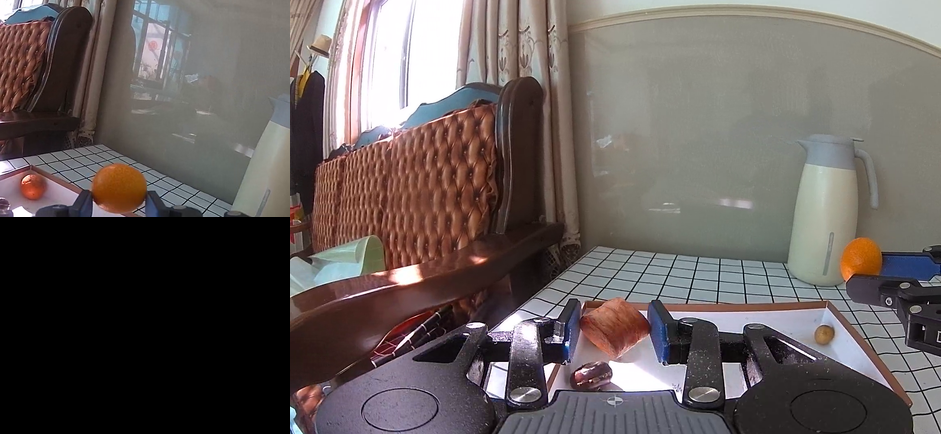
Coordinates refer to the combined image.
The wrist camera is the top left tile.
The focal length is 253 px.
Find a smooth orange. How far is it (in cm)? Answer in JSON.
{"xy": [119, 188], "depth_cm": 13.9}
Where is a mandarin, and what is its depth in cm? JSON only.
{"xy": [33, 187], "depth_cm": 39.3}
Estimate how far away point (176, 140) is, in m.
0.652
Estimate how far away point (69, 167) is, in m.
0.567
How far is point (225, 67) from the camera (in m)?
0.552
